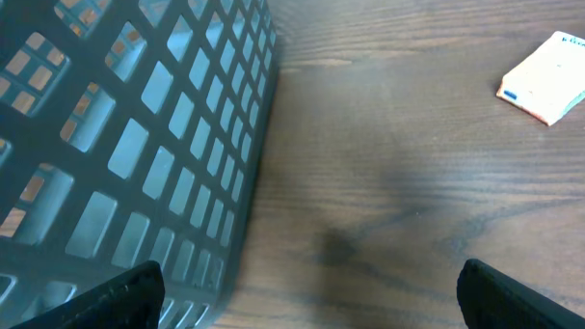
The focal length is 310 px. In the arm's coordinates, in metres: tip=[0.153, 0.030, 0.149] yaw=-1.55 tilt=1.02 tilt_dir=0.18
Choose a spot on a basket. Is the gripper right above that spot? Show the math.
Basket: pixel (138, 68)
Going straight down, the gripper lands at: (361, 321)
Gap right in the picture ≈ -0.072 m
Gap up in the picture ≈ 0.086 m
Picture right, in the arm's axes = (cos(yaw), sin(yaw)) = (cos(-1.55), sin(-1.55)) = (0.021, -1.000)
Picture up, in the arm's axes = (-sin(yaw), cos(yaw)) = (1.000, 0.021)
Move = gap right × picture right + gap up × picture up = -0.072 × (0.021, -1.000) + 0.086 × (1.000, 0.021) = (0.084, 0.074) m
Goal = tip + move = (0.153, 0.030) + (0.084, 0.074) = (0.237, 0.104) m
Length of the move = √(0.084² + 0.074²) = 0.112 m
Lined up (within 0.02 m)? 0.112 ≥ 0.02, so no
